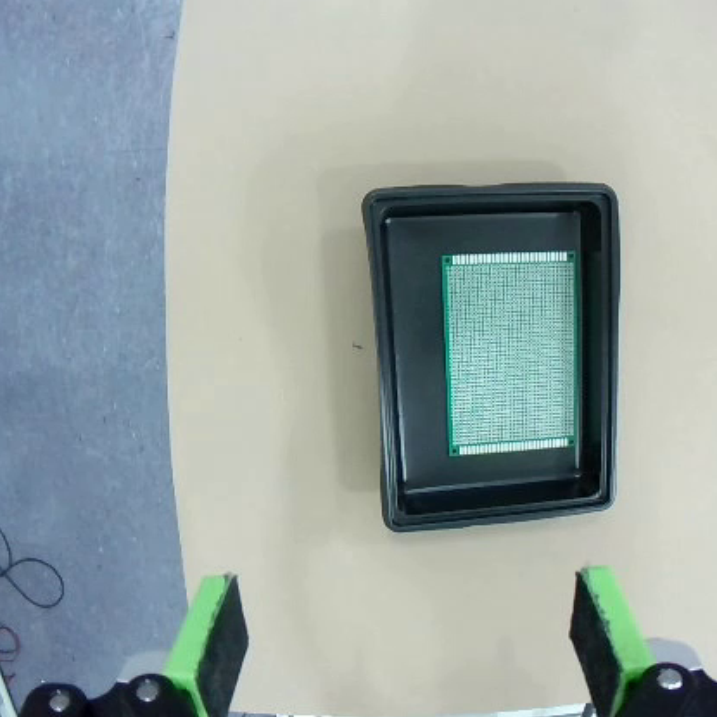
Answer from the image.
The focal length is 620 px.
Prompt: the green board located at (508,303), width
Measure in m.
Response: 0.079 m

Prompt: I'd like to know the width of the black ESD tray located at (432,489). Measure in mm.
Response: 131 mm

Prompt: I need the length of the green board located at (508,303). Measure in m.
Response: 0.119 m

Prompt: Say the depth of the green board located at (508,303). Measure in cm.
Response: 35.3 cm

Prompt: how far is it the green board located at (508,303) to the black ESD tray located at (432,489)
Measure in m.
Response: 0.120 m

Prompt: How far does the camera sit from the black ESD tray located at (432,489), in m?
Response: 0.375 m

